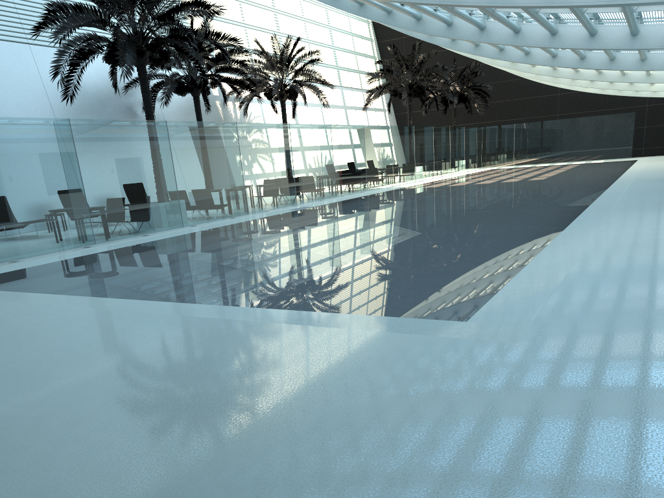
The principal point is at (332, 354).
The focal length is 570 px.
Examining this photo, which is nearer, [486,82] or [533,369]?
[533,369]

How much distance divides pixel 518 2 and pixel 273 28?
2420cm

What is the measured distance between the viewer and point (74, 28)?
13068 mm

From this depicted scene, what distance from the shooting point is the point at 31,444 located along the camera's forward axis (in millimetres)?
3212

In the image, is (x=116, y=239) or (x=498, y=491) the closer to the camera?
(x=498, y=491)

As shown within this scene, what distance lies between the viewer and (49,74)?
61.6ft

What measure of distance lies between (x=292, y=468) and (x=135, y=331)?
3236 millimetres

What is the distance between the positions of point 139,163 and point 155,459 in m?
12.5

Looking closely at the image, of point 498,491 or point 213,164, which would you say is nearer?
point 498,491

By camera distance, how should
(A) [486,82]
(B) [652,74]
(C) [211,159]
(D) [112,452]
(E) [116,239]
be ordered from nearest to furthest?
(D) [112,452] < (E) [116,239] < (C) [211,159] < (B) [652,74] < (A) [486,82]

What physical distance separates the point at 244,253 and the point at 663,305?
6908 mm

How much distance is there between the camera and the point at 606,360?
372cm

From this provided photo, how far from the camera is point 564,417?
3004 mm

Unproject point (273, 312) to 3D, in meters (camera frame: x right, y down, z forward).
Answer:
(-0.59, -0.42, 5.77)

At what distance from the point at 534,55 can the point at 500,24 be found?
6.09m

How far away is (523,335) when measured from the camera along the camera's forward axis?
4345 millimetres

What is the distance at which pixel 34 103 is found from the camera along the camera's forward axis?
1818 cm

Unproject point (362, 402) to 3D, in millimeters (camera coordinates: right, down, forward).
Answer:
(185, 290, 3403)

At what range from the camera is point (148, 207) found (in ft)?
46.0

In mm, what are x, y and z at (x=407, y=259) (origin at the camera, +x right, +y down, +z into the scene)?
(1088, -1370, 8142)

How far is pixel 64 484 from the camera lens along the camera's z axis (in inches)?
109

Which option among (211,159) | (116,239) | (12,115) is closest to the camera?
(116,239)

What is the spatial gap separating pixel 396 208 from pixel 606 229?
25.1 ft
